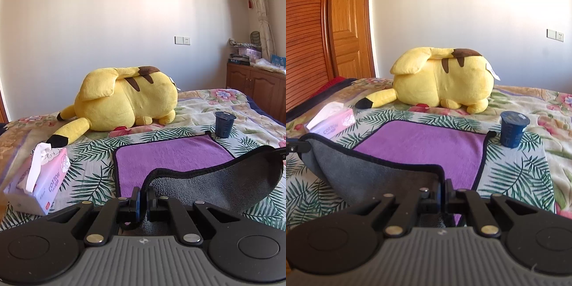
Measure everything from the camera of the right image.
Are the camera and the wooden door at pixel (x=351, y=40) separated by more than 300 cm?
Nope.
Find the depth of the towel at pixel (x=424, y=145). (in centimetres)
35.5 cm.
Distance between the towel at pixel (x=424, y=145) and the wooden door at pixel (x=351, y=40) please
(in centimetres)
168.4 cm.
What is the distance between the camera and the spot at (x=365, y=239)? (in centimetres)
5.0 cm.
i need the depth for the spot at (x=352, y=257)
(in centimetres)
3.9 cm.
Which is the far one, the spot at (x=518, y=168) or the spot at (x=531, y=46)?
The spot at (x=531, y=46).
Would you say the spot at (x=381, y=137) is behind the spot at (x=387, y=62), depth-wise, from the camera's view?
Nope.
